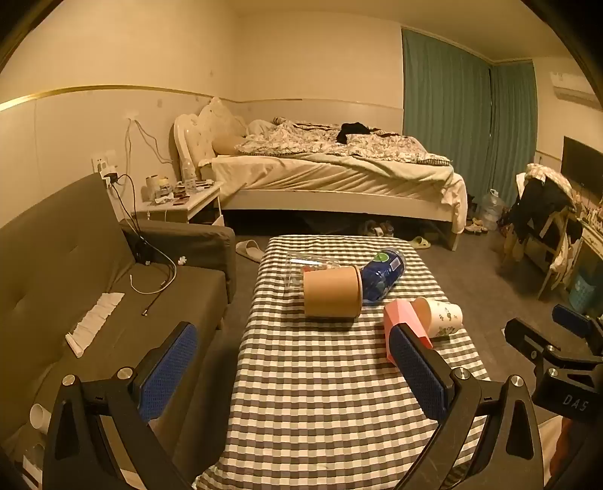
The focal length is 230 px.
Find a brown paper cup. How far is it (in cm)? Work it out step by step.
Position in the image: (331, 291)
Edges: (303, 292), (361, 292)
Span in the image = 361 - 303 = 58 px
True span ≈ 8.6 cm
Distance from the camera = focal length · true span / span in the image = 230 · 8.6 / 58 = 34.1 cm
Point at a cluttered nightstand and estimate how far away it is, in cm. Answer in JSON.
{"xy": [195, 206], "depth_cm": 110.3}
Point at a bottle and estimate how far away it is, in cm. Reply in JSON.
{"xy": [380, 274], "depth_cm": 38.8}
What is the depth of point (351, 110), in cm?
234.7
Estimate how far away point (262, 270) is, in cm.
49.6
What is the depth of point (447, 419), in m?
0.044
